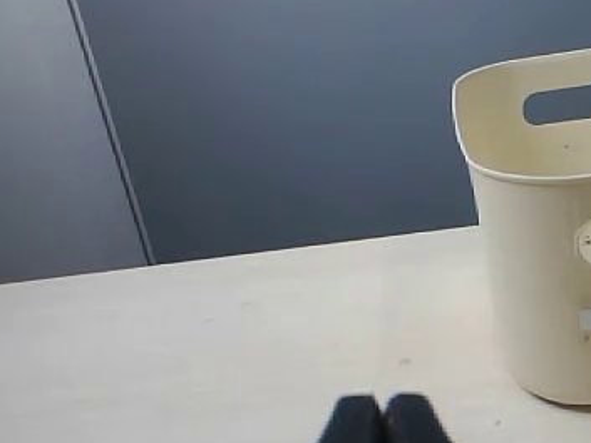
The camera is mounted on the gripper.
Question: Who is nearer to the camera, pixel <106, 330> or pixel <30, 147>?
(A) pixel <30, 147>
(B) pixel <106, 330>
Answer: (B)

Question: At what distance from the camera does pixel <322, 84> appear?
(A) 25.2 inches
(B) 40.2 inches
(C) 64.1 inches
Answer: (B)

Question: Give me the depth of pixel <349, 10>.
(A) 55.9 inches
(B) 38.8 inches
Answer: (B)

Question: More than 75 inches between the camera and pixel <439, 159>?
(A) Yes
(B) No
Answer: (B)

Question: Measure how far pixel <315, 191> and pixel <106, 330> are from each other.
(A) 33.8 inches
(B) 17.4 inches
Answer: (B)

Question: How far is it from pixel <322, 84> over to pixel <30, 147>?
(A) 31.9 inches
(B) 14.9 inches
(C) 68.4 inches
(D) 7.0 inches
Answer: (B)

